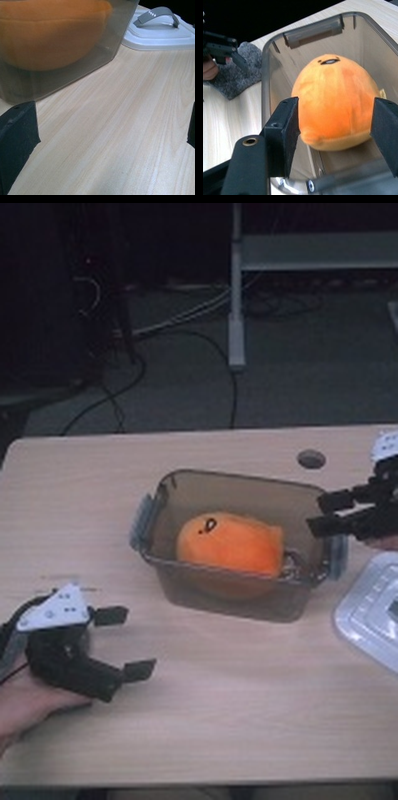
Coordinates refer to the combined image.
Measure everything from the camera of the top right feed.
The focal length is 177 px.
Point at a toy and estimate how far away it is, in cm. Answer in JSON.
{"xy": [334, 96], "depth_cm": 20.6}
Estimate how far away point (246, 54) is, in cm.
43.6
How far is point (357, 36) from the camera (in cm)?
28.6
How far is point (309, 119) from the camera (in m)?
0.205
